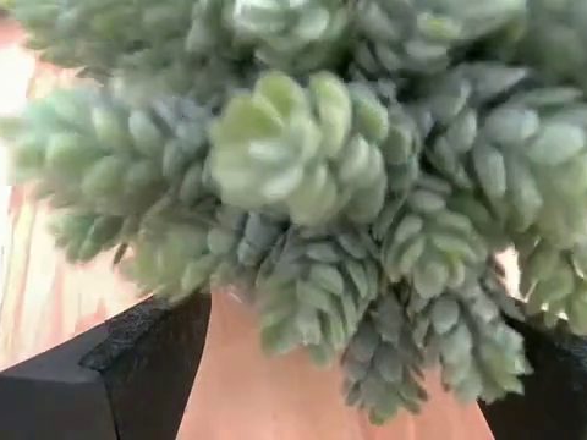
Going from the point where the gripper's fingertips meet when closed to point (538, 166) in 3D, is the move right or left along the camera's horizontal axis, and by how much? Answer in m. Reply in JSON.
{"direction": "right", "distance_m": 0.024}

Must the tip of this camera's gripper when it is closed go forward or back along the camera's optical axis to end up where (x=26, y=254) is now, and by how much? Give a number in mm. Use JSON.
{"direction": "forward", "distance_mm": 47}

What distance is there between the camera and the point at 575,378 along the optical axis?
62 mm

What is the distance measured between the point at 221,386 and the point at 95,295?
0.197 ft

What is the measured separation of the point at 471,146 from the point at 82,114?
5.9 centimetres

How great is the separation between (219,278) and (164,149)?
2.2 centimetres

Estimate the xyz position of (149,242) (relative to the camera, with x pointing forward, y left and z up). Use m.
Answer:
(0.065, 0.024, -0.004)

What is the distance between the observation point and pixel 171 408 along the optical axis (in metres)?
0.082

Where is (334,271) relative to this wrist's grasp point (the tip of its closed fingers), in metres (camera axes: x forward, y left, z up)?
(-0.046, 0.003, 0.012)

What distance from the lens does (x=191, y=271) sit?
6.3 centimetres

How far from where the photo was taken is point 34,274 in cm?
15.3

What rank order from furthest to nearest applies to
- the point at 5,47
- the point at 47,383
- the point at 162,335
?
1. the point at 5,47
2. the point at 162,335
3. the point at 47,383

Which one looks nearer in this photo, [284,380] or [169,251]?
[169,251]

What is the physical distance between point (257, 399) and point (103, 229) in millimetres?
91

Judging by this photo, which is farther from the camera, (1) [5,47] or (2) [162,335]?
(1) [5,47]

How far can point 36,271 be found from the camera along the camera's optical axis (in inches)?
6.03

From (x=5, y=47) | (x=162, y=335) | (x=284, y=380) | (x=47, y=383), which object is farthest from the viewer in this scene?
(x=5, y=47)

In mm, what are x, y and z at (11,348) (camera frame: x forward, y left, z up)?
(137, 99, -45)

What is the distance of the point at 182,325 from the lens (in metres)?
0.085

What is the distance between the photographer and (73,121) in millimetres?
62

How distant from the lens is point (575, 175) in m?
0.053

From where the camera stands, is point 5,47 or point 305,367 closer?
point 305,367

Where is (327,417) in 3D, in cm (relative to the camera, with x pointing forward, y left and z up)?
(13.3, -1.1, -6.7)

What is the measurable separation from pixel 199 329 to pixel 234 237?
4.1cm

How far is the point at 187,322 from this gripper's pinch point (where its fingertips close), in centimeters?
4.0

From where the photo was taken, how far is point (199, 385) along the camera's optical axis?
0.442ft
